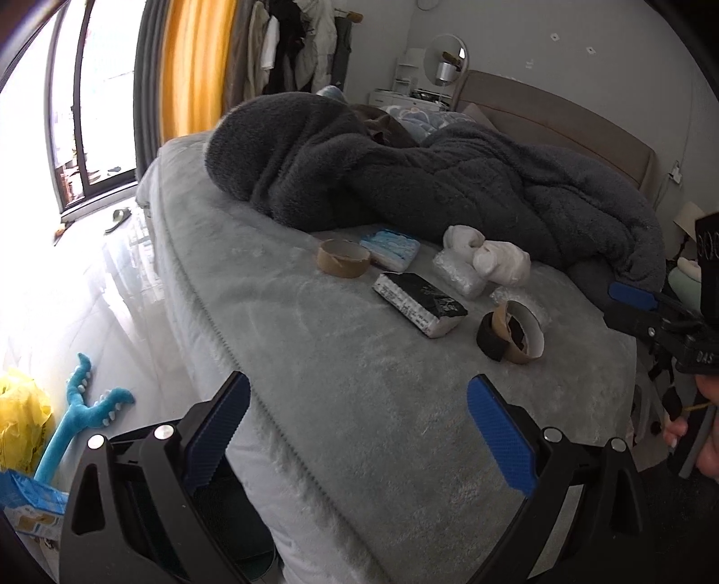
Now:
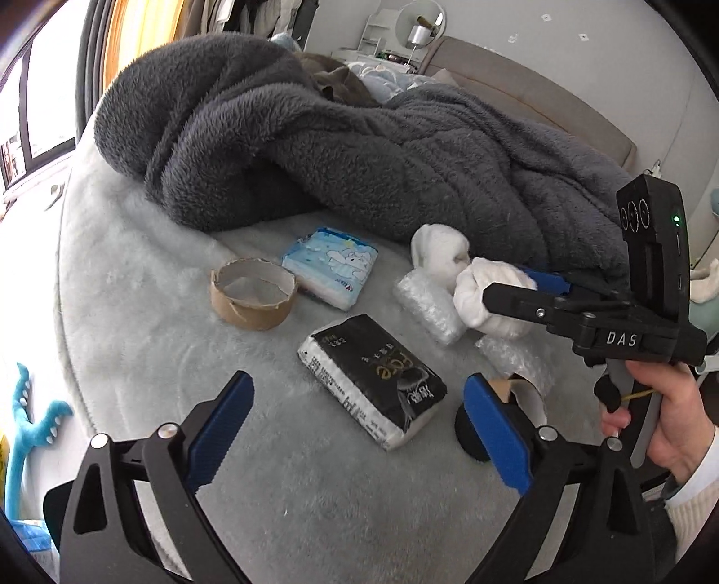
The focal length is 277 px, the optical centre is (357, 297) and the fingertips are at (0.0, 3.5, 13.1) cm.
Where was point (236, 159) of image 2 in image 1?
[326, 181]
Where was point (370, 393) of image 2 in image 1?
[417, 300]
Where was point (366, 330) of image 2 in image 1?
[415, 278]
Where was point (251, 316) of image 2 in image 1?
[345, 266]
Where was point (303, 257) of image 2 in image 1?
[372, 243]
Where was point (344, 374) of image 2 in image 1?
[402, 290]
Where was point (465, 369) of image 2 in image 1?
[482, 311]
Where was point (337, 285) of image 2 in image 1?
[395, 256]
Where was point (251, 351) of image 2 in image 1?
[343, 288]
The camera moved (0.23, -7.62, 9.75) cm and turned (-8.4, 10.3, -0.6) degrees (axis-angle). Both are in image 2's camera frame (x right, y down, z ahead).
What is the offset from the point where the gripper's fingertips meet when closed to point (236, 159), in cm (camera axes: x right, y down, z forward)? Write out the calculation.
In image 1: (326, 181)
Lens distortion: too large to triangulate
Depth by eye ≈ 16.1 cm
Right of the camera ≈ -8.4 cm
Down from the camera ≈ -9.6 cm
Offset = (right, down, depth) - fingertips = (-8.4, -9.6, 16.1) - (0.0, 3.5, 13.1) = (-8.4, -13.1, 3.0) cm
Between the fingers? no
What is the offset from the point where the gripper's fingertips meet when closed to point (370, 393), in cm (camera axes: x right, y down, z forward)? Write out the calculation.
In image 1: (417, 300)
Lens distortion: small
With the camera's turn undone = (417, 300) rotated by (8.4, -10.3, 0.6) degrees = (367, 260)
Parallax in y = 260 - 393 = -133 px
Pixels from centre = 260 - 297 = -37 px
Depth = (focal length · move down - pixels from centre · move ahead) / parallax = (277 · (-7.62) - (-37) · 9.75) / (-133) = (-2110.74 - (-360.75)) / (-133) = -1749.99 / (-133) = 13.2 cm
Right of the camera ≈ 0.6 cm
Down from the camera ≈ 4.8 cm
Offset = (right, down, depth) - fingertips = (0.6, 4.8, 13.2) - (0.0, 3.5, 13.1) = (0.6, 1.3, 0.1) cm
Between the fingers? maybe
